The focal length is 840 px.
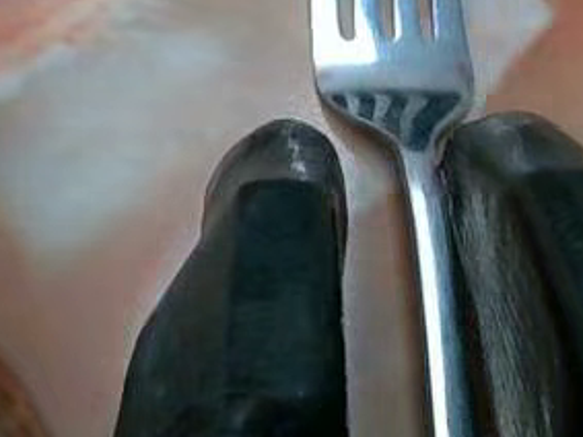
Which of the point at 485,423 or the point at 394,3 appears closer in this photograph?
the point at 485,423

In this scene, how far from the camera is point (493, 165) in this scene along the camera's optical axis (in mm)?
92

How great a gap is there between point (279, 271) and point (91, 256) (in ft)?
0.14

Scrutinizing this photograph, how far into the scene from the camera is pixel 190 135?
4.64 inches

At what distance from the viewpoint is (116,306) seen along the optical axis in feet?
0.34

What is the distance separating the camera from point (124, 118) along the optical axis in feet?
0.39

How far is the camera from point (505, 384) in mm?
89

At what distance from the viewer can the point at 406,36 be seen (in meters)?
0.13

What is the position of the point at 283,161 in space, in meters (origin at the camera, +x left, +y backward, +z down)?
(0.001, -0.098, -0.007)

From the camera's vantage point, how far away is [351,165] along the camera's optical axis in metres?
0.12

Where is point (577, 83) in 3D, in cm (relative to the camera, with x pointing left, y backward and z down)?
(-4.3, -12.5, -2.0)

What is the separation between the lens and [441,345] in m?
0.10

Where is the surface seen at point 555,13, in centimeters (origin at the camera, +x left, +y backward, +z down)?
(-4.3, -13.3, -3.3)

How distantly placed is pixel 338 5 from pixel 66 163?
0.05 metres

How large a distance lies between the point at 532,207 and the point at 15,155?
0.07m

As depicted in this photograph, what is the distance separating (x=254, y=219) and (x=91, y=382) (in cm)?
3.0

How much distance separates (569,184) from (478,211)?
0.052 ft

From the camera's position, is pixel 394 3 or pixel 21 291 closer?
pixel 21 291

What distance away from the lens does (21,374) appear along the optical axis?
99mm

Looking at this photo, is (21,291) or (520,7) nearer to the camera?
(21,291)

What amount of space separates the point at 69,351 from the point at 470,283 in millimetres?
49
